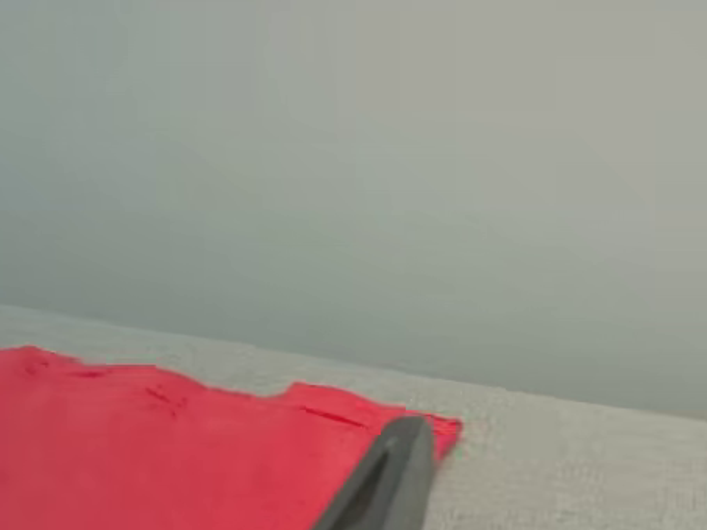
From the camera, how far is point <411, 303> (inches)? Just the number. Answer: 25.6
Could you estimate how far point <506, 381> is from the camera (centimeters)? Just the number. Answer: 64.8
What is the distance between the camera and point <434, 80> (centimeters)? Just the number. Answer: 53.8
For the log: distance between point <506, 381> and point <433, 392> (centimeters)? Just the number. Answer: 23.7
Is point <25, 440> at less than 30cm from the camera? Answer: No
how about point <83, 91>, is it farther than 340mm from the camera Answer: Yes
